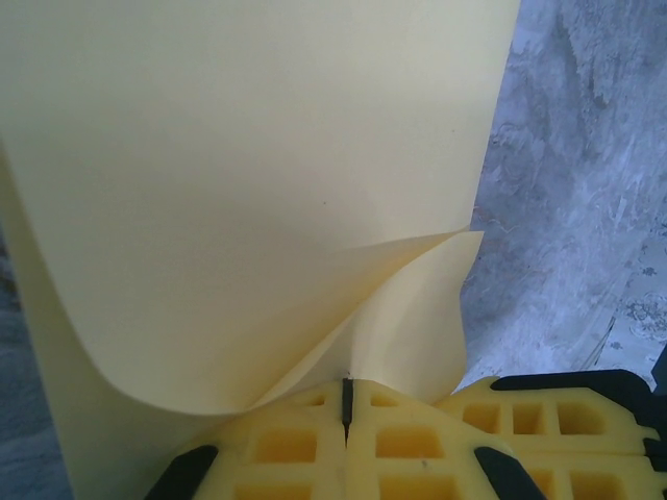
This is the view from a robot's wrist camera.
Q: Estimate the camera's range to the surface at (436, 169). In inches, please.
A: 3.6 in.
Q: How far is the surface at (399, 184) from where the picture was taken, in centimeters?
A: 8.2 cm.
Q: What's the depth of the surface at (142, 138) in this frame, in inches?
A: 1.8 in.
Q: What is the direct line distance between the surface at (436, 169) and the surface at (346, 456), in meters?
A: 0.060 m.
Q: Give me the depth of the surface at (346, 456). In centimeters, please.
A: 6.1 cm.
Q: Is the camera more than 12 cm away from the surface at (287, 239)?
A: No.
